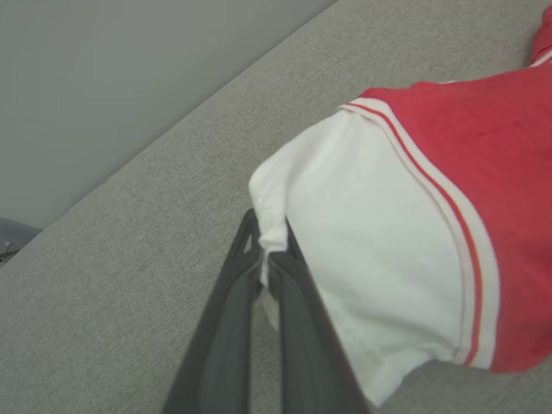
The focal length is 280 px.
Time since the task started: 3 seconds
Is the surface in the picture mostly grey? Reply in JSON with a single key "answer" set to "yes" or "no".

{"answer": "yes"}

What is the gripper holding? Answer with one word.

Fabric

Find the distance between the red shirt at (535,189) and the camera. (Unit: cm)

13.9 cm

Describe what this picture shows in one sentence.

A dark gripper is pinching the white end of a red and white piece of clothing that lies on a grey speckled surface.

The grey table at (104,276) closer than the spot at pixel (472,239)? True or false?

false

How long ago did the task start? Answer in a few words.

3 seconds ago

